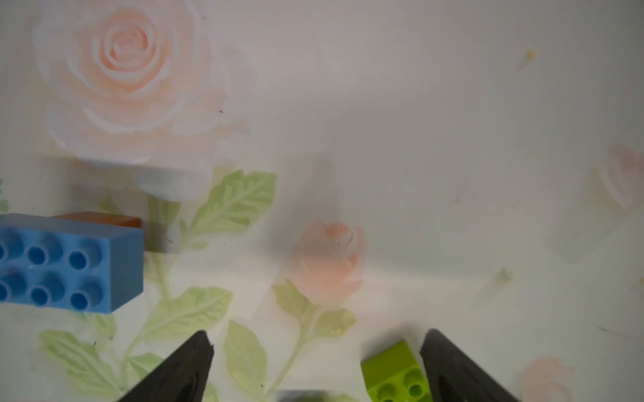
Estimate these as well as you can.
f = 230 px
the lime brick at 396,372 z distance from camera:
4.9 inches
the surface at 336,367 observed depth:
5.6 inches
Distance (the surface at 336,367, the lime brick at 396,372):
1.5 inches
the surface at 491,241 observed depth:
5.2 inches
